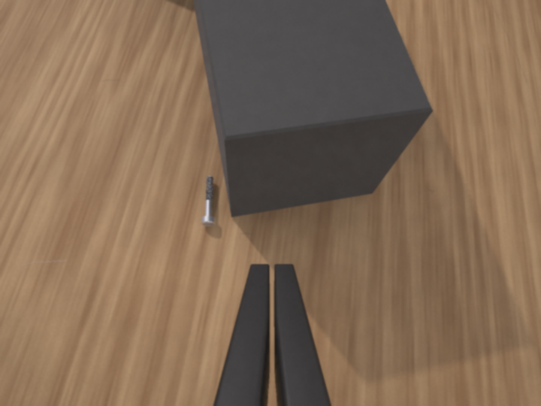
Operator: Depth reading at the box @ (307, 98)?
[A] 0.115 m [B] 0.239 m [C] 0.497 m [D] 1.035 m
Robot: A
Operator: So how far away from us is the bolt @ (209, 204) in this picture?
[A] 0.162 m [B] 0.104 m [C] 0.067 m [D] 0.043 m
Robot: A
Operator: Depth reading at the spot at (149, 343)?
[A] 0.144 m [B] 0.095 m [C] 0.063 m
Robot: A
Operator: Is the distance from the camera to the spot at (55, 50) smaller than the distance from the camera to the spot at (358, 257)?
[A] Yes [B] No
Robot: B
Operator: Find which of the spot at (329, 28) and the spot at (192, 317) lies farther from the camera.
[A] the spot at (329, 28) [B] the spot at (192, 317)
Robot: B
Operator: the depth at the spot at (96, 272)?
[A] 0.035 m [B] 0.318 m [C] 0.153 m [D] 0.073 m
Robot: C
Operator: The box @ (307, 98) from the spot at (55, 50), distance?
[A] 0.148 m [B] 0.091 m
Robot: A
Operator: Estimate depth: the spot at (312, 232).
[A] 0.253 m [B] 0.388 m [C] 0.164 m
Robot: C
